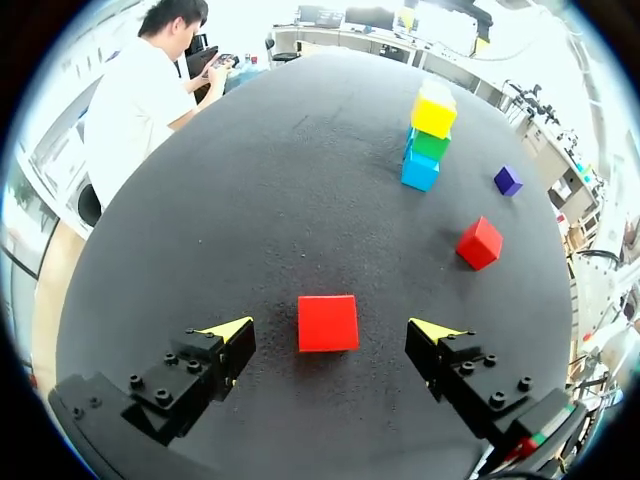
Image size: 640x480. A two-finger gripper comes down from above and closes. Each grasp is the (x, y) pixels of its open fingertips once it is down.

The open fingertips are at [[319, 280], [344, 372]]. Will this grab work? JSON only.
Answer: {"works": true}

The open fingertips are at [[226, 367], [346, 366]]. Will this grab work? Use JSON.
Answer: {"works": false, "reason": "slips"}

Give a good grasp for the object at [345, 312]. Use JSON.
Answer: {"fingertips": [[283, 325], [367, 324]]}

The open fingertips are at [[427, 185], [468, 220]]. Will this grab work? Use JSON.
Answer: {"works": false, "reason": "finger_hits_object"}

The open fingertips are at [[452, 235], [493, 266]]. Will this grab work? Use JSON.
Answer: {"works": true}

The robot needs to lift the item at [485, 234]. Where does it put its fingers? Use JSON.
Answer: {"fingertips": [[455, 228], [492, 266]]}

